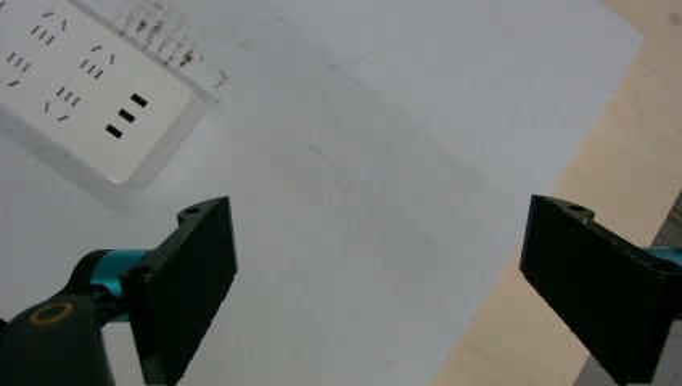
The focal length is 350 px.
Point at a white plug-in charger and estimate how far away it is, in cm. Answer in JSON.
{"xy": [98, 97], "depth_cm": 24.6}
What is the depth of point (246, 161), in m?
0.278
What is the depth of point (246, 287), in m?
0.269
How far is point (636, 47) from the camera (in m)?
0.311
